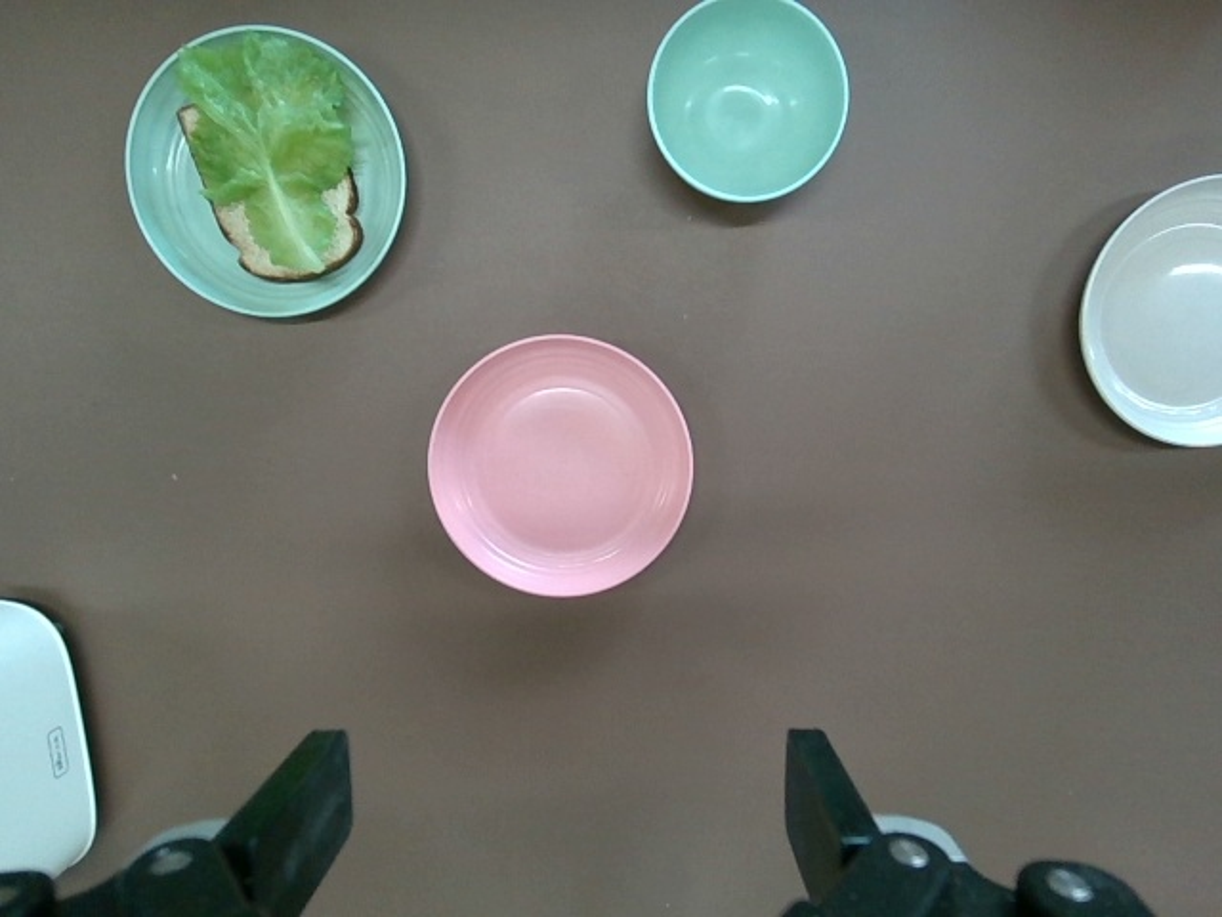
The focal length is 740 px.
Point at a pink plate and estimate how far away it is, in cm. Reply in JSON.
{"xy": [562, 444], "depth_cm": 57.1}
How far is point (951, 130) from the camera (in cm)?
54.0
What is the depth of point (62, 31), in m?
0.53
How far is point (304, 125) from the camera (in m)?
0.51
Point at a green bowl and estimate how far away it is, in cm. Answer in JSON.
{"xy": [749, 77], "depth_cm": 52.7}
